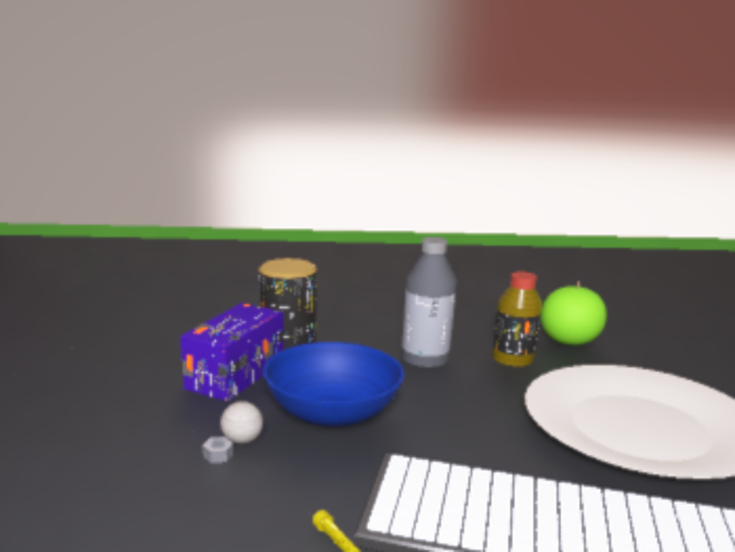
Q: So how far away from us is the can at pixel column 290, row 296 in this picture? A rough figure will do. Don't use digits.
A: eight hundred eighty-four millimetres
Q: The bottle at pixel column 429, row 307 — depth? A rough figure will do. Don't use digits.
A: eight hundred sixty-eight millimetres
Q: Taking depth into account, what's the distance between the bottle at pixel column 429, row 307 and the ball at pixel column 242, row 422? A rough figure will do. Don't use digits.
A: two hundred ninety-six millimetres
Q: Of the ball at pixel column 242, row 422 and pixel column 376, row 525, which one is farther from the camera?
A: the ball at pixel column 242, row 422
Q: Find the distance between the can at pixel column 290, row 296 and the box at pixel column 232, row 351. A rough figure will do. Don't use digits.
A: one hundred thirty-seven millimetres
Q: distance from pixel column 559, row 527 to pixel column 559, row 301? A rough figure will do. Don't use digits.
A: four hundred twenty-seven millimetres
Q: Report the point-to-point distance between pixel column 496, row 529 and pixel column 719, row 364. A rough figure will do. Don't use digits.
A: five hundred twenty millimetres
